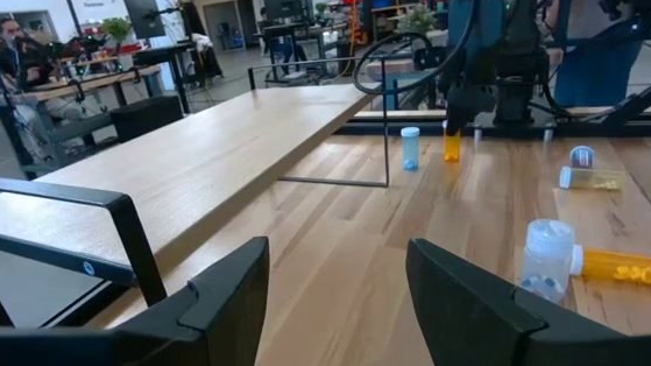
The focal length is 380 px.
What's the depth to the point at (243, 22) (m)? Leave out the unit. 4.336
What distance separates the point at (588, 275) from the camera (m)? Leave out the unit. 0.330
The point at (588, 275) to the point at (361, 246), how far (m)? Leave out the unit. 0.206
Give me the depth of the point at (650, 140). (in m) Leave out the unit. 0.578
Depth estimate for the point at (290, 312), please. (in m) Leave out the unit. 0.331
